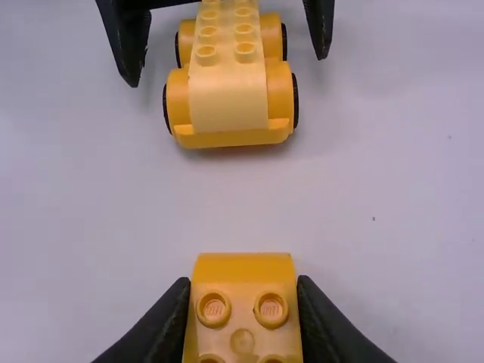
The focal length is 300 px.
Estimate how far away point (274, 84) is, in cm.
12.5
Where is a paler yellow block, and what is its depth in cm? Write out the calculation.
Location: (243, 313)
Edge pixels: (190, 308), (297, 308)
Size in pixels = 297 − 190 = 107 px
Real size ≈ 3.0 cm
Distance = focal length × real size ÷ size in pixels = 300 × 3.0 ÷ 107 = 8.4 cm
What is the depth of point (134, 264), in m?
0.116
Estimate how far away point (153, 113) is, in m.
0.168
